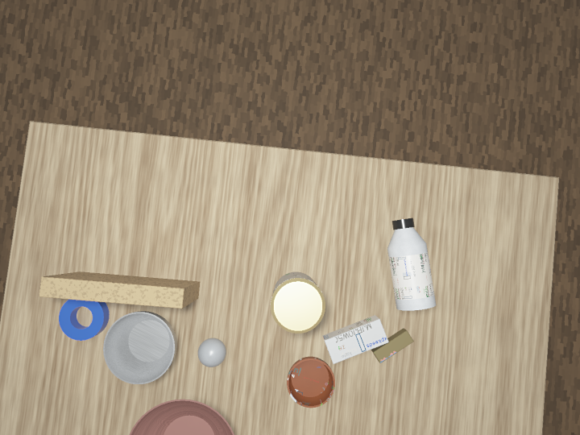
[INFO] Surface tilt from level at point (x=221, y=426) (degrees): 49
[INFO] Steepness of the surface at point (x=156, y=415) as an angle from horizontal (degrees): 52
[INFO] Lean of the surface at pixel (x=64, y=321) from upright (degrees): 90
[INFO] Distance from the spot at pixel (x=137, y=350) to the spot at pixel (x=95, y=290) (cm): 13
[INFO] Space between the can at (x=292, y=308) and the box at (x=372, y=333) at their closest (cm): 4
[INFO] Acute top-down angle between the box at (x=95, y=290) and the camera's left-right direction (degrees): 5
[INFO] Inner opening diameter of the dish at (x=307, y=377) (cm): 6
